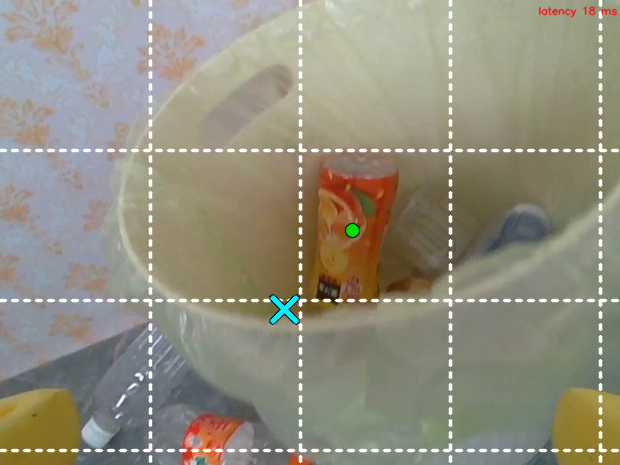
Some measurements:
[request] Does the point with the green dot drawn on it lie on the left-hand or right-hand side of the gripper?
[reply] right
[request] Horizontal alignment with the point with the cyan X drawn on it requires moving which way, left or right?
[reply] left
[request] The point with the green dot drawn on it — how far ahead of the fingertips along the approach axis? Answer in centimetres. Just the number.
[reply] 27.0
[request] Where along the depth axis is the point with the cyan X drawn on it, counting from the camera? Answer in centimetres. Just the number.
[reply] 39.0
